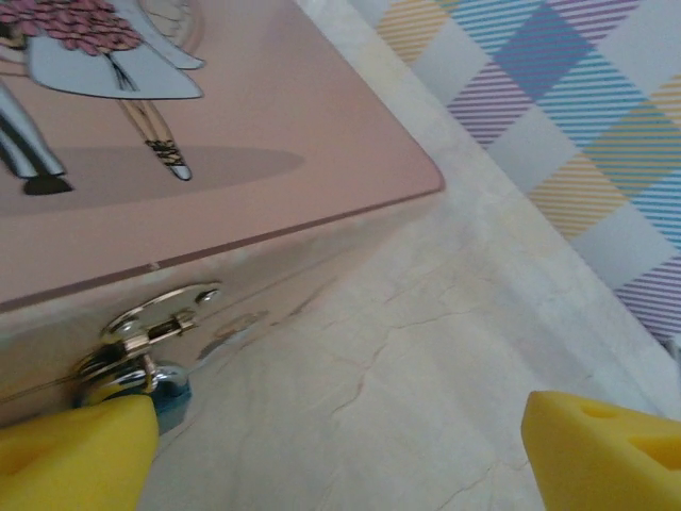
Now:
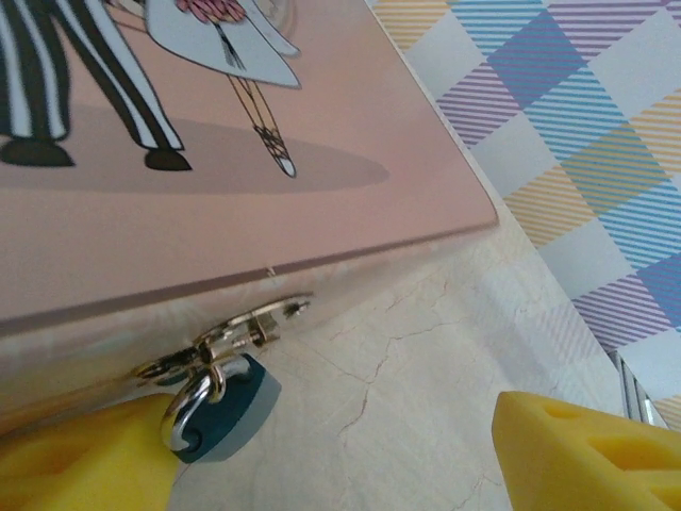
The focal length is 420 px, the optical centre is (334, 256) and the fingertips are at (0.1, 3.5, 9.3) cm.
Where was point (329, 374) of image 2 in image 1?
[321, 359]
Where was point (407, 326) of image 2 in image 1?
[409, 316]
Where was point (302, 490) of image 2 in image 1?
[291, 462]
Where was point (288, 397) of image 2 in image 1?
[278, 379]
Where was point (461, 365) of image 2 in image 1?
[473, 353]
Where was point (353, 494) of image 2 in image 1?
[347, 470]
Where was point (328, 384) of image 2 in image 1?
[320, 369]
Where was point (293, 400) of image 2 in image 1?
[282, 382]
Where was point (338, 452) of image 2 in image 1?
[331, 431]
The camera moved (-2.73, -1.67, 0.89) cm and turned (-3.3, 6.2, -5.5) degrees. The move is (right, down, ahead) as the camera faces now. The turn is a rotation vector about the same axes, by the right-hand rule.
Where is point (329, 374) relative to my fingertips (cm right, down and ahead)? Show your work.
Same point in image 1: (321, 359)
Lens distortion: small
With the camera's turn undone = (321, 359) rotated by (3.3, -6.2, 5.5) degrees = (267, 331)
Shift in x = 267 - 329 = -62 px
Pixels from centre = 267 - 334 = -67 px
Depth = (focal length * move right - pixels from centre * move ahead) / shift = (420 * (-2.73) - (-67) * 0.89) / (-62) = (-1146.6 - (-59.63)) / (-62) = -1086.97 / (-62) = 17.5 cm
Right of the camera = (x - centre x) * depth / focal length = (329 - 334) * 17.5 / 420 = -0.2 cm
Down from the camera = (y - centre y) * depth / focal length = (374 - 256) * 17.5 / 420 = 4.9 cm
Offset = (right, down, depth) - fingertips = (-0.2, 4.9, 17.5) - (0.1, 3.5, 9.3) = (-0.3, 1.4, 8.2) cm
Is that point where the fingertips would close? no
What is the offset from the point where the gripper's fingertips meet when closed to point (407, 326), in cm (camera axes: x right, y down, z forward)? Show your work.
Same point in image 1: (409, 316)
Lens distortion: small
With the camera's turn undone = (409, 316) rotated by (3.3, -6.2, 5.5) degrees = (358, 296)
Shift in x = 358 - 407 = -49 px
Pixels from centre = 358 - 334 = 24 px
Depth = (focal length * move right - pixels from centre * move ahead) / shift = (420 * (-2.73) - 24 * 0.89) / (-49) = (-1146.6 - 21.36) / (-49) = -1167.96 / (-49) = 23.8 cm
Right of the camera = (x - centre x) * depth / focal length = (407 - 334) * 23.8 / 420 = 4.1 cm
Down from the camera = (y - centre y) * depth / focal length = (326 - 256) * 23.8 / 420 = 4.0 cm
Offset = (right, down, depth) - fingertips = (4.1, 4.0, 23.8) - (0.1, 3.5, 9.3) = (4.0, 0.5, 14.5) cm
Is that point where the fingertips would close? no
